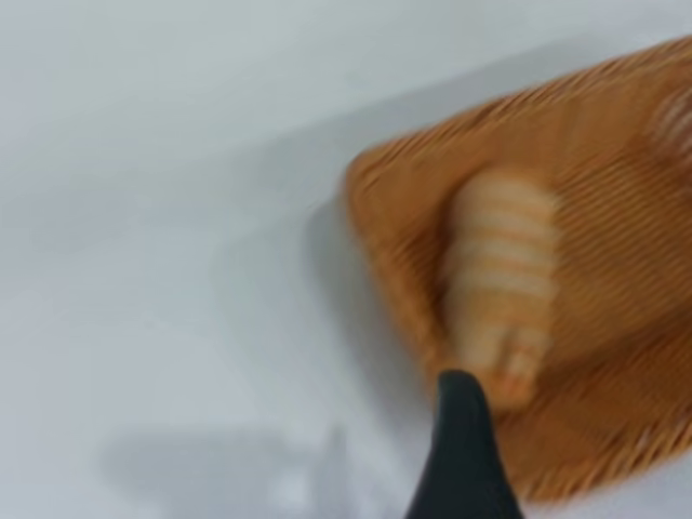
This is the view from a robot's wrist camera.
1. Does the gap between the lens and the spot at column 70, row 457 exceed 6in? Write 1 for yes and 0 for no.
1
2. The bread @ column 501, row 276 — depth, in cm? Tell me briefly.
The bread @ column 501, row 276 sits 37.5cm from the camera.
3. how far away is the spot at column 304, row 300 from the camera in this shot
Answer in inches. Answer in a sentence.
Along the camera's viewing axis, the spot at column 304, row 300 is 16.2in out.
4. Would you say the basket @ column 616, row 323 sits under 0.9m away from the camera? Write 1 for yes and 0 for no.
1
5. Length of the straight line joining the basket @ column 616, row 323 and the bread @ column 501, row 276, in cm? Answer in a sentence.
The straight-line distance between the basket @ column 616, row 323 and the bread @ column 501, row 276 is 10.3cm.
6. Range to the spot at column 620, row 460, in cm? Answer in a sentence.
The spot at column 620, row 460 appears at a camera distance of 31.9cm.
